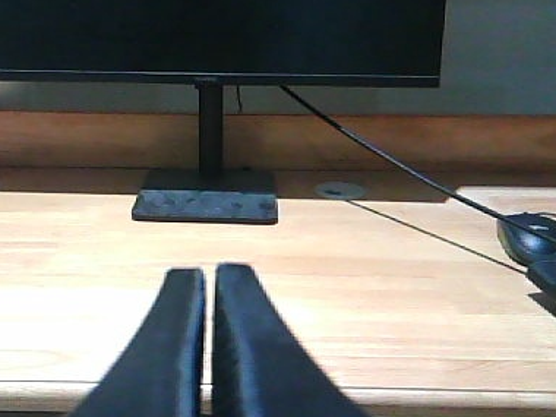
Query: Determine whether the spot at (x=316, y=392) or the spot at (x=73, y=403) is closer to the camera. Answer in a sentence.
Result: For the spot at (x=316, y=392) versus the spot at (x=73, y=403), closer to the camera is the spot at (x=316, y=392).
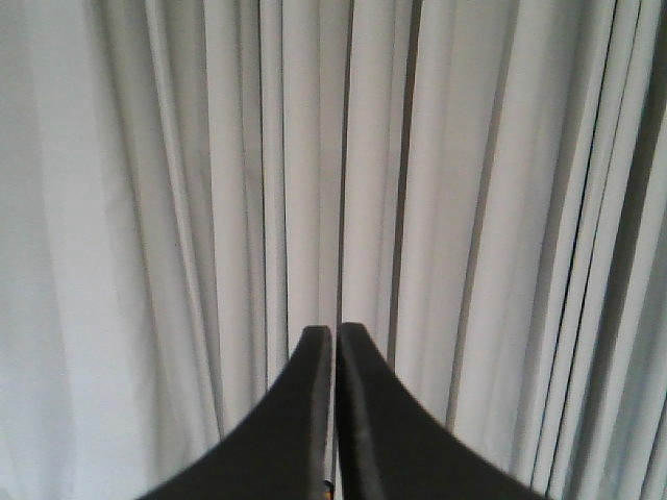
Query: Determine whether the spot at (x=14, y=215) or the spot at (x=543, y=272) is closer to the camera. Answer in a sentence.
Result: For the spot at (x=14, y=215) versus the spot at (x=543, y=272), closer to the camera is the spot at (x=14, y=215).
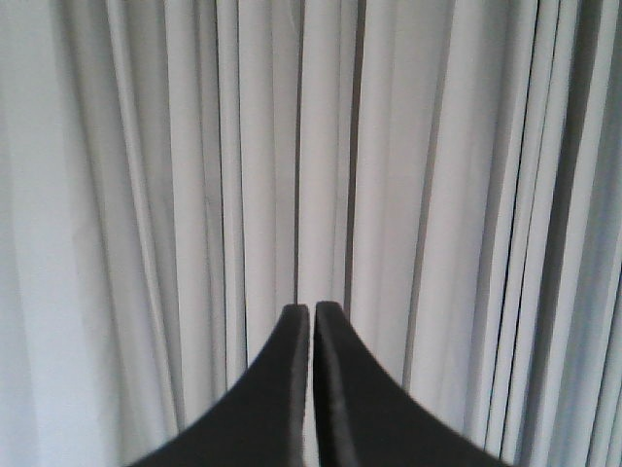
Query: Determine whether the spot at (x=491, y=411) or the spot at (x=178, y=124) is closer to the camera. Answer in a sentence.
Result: For the spot at (x=491, y=411) versus the spot at (x=178, y=124), closer to the camera is the spot at (x=178, y=124).
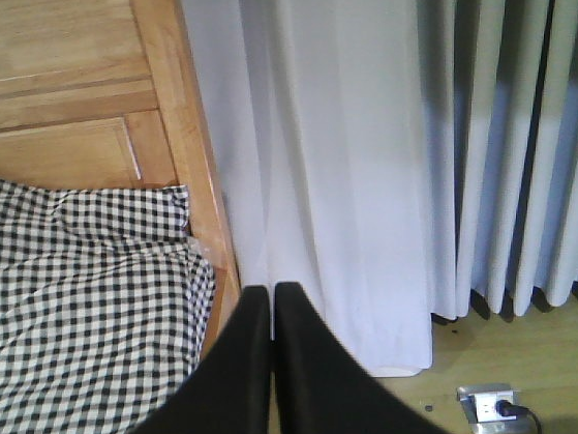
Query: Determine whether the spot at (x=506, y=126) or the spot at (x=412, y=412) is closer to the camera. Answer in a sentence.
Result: For the spot at (x=506, y=126) versus the spot at (x=412, y=412), closer to the camera is the spot at (x=412, y=412).
